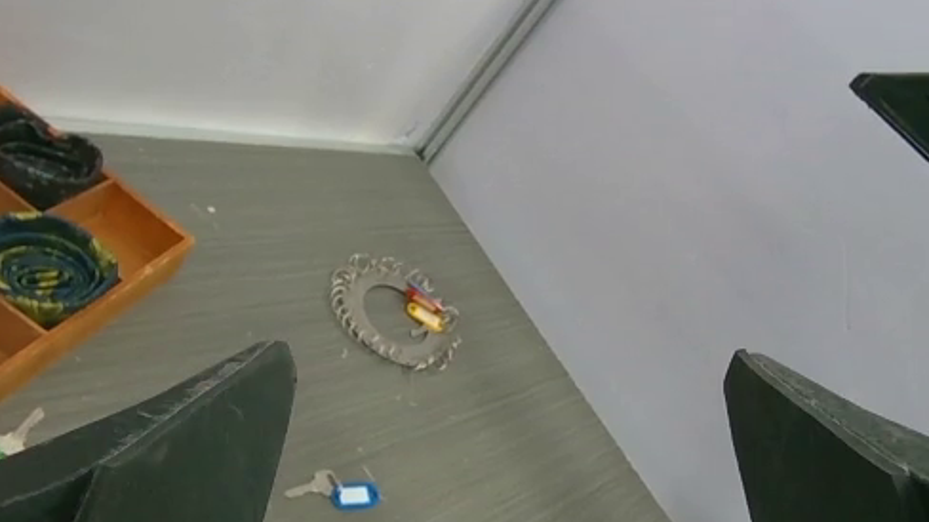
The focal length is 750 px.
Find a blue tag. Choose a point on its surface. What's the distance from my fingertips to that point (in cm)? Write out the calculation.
Where the fingertips would meet: pixel (506, 357), depth ≈ 14.9 cm
Blue tag: pixel (355, 496), depth ≈ 66.4 cm
Ahead = object depth - fingertip depth = 66.4 - 14.9 = 51.5 cm
Right of the fingertips ≈ -14.3 cm
Down from the fingertips ≈ 18.3 cm
Straight-line distance = √(ahead² + right² + down²) = √(51.5² + (-14.3)² + 18.3²) = 56.5 cm
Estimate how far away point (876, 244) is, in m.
0.831
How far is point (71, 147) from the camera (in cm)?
64.2
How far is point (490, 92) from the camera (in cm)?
111.7
